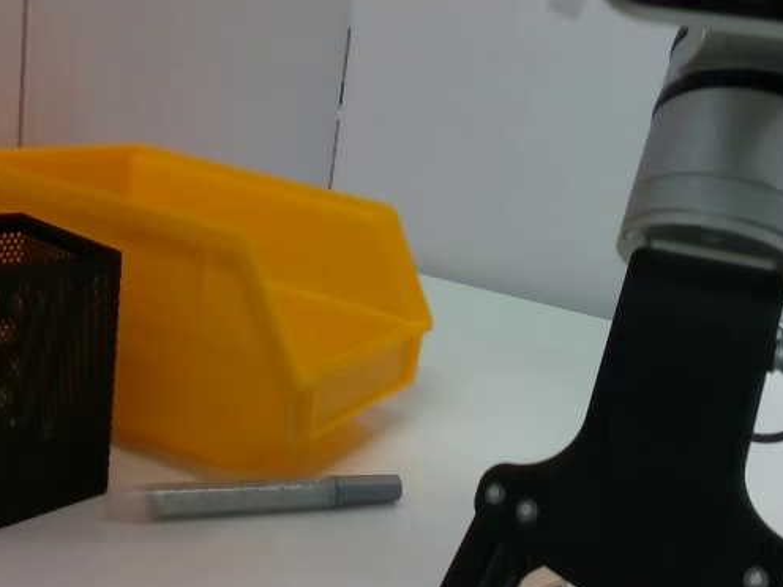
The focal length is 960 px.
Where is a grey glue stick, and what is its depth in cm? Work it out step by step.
Pixel: (270, 494)
Edge pixels: (109, 506), (402, 488)
Span in the image = √((402 − 109)² + (506 − 488)²) = 294 px
Physical span ≈ 12.9 cm
Depth = focal length × physical span / span in the image = 960 × 12.9 / 294 = 42.1 cm
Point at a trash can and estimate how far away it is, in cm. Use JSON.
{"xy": [206, 299], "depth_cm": 43.5}
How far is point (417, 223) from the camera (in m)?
0.94
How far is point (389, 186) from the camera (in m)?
0.94
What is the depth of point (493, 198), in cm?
91.0
